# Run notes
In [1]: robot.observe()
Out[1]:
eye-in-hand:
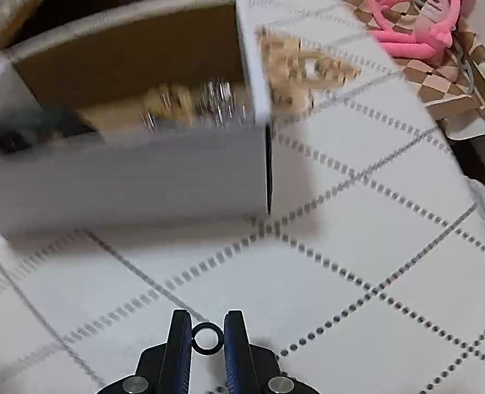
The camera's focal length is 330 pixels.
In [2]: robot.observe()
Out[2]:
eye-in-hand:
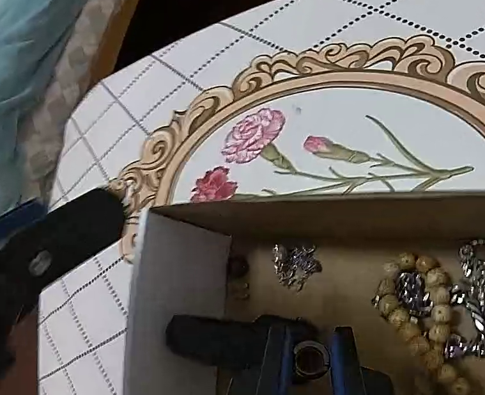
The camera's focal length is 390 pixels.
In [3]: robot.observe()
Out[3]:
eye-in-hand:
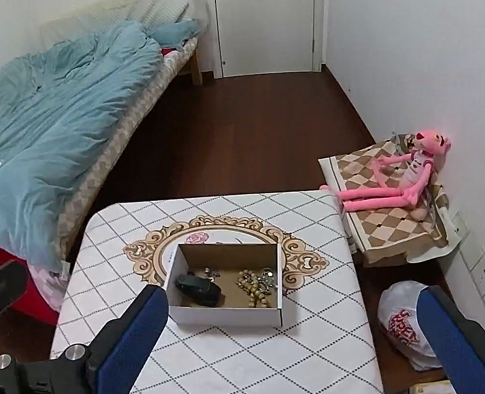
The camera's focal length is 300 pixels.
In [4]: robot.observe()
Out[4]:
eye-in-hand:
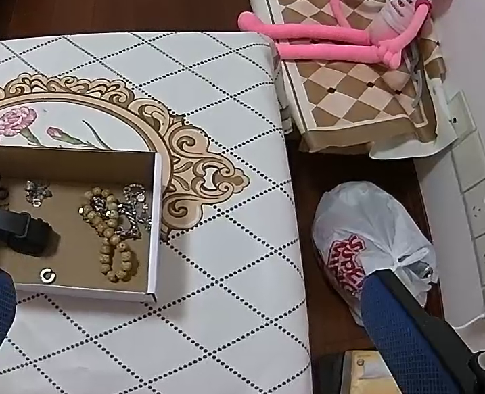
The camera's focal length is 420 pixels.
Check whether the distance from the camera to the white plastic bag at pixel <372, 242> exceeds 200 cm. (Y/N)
N
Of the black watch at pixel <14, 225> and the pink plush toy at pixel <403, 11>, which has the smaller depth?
black watch
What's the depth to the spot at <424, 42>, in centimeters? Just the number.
73.7
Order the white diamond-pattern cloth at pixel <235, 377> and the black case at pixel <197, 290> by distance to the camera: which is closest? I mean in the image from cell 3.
white diamond-pattern cloth
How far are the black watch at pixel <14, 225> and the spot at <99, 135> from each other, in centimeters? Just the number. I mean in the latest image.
14.0
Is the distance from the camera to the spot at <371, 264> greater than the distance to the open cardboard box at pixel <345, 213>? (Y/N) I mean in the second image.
Y
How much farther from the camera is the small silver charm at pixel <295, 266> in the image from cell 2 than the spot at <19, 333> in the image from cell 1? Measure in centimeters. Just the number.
7.1
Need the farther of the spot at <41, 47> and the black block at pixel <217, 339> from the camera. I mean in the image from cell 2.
spot at <41, 47>
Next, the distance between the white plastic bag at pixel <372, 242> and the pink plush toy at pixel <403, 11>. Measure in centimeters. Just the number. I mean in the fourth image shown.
43.0
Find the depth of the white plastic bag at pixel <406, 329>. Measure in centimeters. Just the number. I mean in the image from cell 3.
63.2
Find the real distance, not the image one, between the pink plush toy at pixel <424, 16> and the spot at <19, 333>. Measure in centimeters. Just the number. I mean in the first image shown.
81.1
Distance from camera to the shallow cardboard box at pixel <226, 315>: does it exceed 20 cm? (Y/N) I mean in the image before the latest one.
Y
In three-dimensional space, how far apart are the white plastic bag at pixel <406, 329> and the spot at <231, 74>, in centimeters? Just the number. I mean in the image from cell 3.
236.6
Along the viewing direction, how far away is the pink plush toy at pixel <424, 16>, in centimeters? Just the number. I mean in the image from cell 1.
55.5
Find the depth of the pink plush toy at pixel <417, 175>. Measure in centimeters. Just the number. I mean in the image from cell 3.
81.1
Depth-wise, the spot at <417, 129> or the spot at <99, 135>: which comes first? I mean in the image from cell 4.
spot at <99, 135>
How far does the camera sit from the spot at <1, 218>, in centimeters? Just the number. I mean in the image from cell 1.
16.2
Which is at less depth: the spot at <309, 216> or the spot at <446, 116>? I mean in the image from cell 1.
spot at <309, 216>
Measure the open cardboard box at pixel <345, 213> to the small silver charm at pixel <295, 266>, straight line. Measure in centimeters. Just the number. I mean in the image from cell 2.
6.8
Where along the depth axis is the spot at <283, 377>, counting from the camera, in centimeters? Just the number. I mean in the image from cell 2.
9.0
